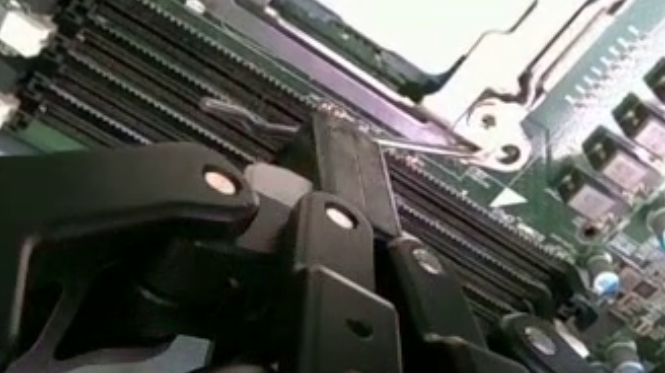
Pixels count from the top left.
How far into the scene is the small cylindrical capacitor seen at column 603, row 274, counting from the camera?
20.1 centimeters.
